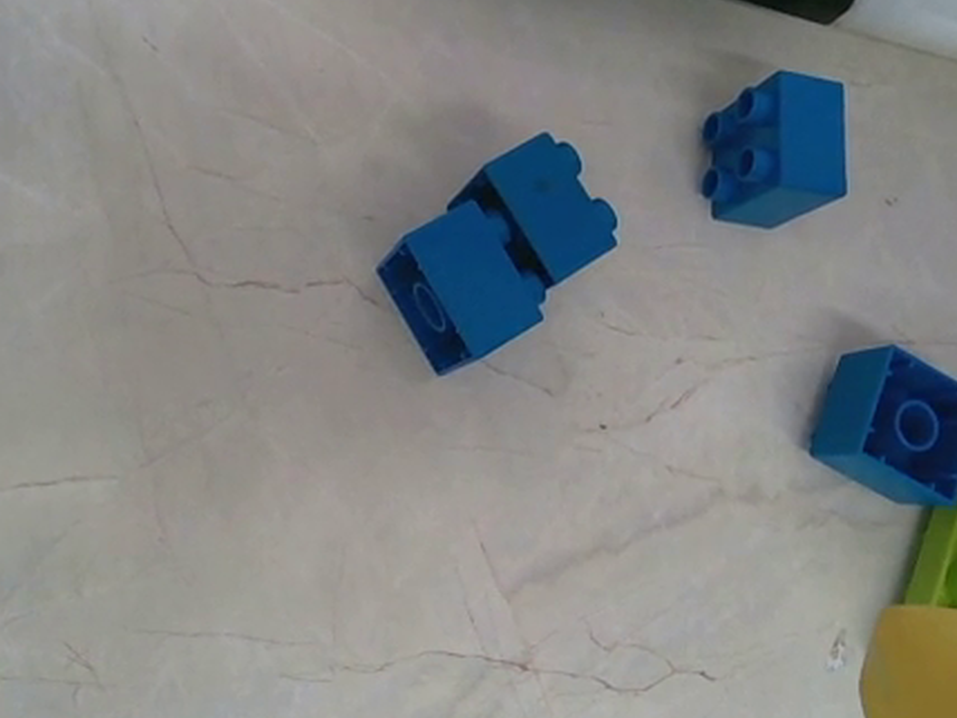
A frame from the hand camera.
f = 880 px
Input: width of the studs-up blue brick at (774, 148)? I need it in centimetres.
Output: I'd say 3.7 centimetres.
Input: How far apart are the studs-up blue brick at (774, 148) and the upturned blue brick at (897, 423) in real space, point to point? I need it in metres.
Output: Around 0.078 metres, point to point.
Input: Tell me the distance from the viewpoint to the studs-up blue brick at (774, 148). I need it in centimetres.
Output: 22.0 centimetres or so.
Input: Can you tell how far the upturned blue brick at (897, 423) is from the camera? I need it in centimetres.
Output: I'd estimate 22.5 centimetres.
